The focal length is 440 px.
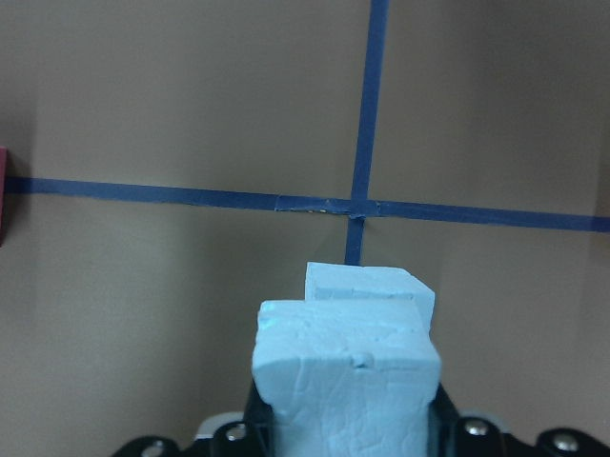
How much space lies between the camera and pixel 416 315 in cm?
14.9

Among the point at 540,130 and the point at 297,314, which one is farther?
the point at 540,130

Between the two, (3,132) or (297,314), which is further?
(3,132)

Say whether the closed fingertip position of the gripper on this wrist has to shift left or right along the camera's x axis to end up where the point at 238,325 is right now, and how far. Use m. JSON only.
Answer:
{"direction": "left", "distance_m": 0.055}

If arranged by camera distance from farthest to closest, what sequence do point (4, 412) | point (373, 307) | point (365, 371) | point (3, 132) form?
point (4, 412) → point (3, 132) → point (373, 307) → point (365, 371)

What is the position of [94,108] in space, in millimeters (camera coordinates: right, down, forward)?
(-123, -71, 255)

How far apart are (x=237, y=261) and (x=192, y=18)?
5.62 inches

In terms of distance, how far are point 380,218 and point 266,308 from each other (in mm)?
138

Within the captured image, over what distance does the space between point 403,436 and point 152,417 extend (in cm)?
22.0

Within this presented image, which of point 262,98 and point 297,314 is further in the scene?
point 262,98

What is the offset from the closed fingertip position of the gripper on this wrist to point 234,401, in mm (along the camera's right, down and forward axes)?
(-59, 51, 121)

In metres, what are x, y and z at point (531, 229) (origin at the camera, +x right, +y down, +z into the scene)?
(0.140, 0.000, 0.276)

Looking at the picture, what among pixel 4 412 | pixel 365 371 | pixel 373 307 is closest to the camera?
pixel 365 371

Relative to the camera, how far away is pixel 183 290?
270 millimetres

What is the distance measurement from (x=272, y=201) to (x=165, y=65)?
99 millimetres

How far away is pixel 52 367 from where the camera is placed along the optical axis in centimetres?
27.2

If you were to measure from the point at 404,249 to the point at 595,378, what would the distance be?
15.7 cm

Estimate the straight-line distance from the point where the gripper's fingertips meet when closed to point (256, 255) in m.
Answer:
0.12

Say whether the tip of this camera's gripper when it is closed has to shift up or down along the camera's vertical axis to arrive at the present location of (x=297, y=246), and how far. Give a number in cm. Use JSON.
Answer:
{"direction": "up", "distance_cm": 4.8}

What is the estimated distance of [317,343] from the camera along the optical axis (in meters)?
0.13

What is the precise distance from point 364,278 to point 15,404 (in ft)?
0.76

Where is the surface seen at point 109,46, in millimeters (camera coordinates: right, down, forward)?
(-113, -105, 251)

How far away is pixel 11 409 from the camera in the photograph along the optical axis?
274 millimetres

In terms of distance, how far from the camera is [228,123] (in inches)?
10.21

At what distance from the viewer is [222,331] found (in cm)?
27.5

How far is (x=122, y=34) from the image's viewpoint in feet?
0.82

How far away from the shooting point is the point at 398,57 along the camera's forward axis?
0.852 feet
